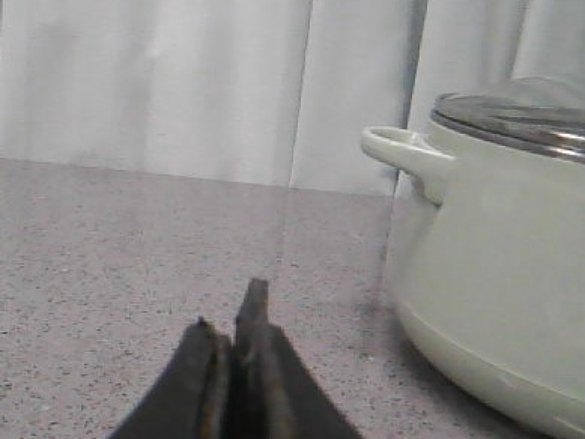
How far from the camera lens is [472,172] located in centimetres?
34.3

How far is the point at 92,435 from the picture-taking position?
0.991 ft

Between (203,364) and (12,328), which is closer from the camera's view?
(203,364)

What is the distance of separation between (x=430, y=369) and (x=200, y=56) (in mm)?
465

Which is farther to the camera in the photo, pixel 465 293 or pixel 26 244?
pixel 26 244

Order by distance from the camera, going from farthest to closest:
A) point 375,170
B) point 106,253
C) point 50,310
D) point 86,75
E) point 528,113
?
point 375,170 > point 86,75 > point 106,253 > point 50,310 > point 528,113

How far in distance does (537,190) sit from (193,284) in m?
0.243

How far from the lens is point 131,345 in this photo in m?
0.388

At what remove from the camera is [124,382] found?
34.8 cm

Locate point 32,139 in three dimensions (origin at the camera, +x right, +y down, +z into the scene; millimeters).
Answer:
(-278, -86, 771)

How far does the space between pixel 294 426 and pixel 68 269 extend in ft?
1.394

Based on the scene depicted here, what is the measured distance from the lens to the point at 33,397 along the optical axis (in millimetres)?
325

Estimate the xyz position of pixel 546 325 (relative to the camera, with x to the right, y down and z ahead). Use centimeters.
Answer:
(10.5, 4.4, 31.7)

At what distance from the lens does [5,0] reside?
2.367 feet

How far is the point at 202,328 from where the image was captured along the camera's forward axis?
0.403 feet

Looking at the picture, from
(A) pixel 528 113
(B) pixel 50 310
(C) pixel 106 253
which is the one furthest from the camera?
(C) pixel 106 253

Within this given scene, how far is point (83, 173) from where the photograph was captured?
0.756 meters

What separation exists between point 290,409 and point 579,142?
9.85 inches

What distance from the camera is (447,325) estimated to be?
1.163 ft

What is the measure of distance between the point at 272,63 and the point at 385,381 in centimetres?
45.5

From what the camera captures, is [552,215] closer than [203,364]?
No

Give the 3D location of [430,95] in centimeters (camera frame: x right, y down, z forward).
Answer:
(14.3, -12.9, 77.5)

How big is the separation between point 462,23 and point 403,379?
0.474 metres
